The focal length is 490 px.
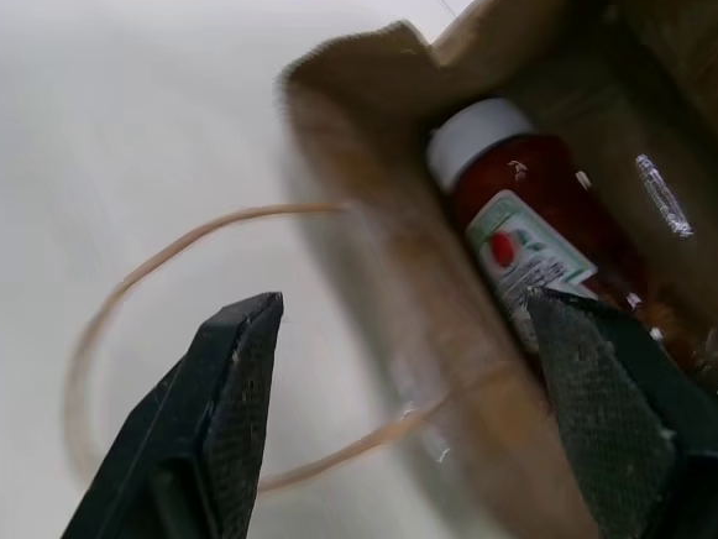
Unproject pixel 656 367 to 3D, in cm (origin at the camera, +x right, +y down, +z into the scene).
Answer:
(4.1, 1.3, 6.7)

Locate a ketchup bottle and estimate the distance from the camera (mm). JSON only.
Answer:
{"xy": [548, 233], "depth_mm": 172}

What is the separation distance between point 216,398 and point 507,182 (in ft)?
0.47

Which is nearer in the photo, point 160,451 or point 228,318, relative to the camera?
point 160,451

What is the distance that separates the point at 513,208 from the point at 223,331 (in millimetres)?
130

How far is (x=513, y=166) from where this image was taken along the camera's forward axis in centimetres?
17.9

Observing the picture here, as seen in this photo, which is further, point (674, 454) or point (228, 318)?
point (228, 318)

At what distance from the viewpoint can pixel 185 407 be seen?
65 mm

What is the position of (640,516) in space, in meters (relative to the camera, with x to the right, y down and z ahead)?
(0.036, 0.032, 0.063)

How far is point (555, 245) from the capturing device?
17.1 centimetres

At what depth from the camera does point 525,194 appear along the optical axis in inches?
6.95

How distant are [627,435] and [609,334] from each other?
15 mm

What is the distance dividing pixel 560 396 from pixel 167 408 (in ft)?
0.21

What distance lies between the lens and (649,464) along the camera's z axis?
6.1 cm

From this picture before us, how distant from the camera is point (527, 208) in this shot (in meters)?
0.18

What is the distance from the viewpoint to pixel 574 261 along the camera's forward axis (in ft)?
0.55

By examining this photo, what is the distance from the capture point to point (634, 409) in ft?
0.21
